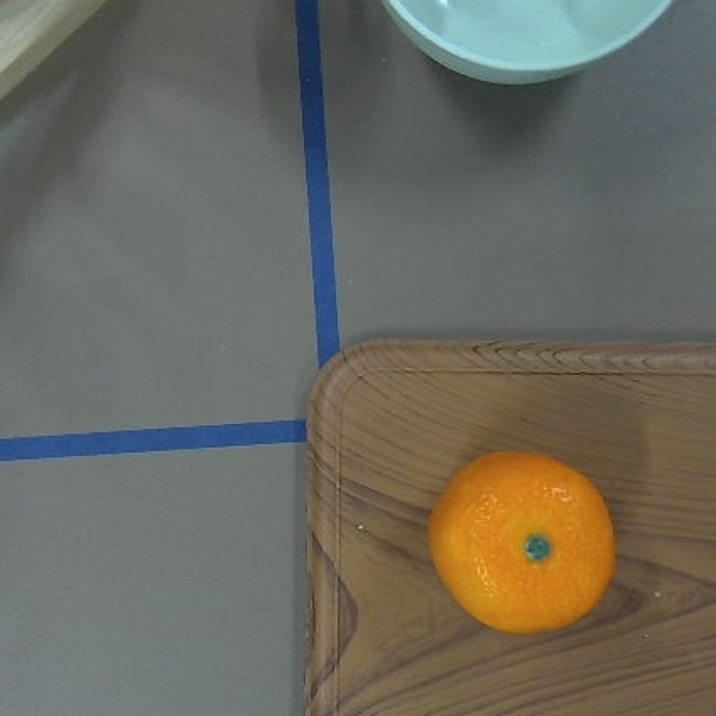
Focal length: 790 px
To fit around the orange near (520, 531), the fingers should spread 6.9 centimetres.
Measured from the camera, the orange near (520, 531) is 29.1 centimetres away.
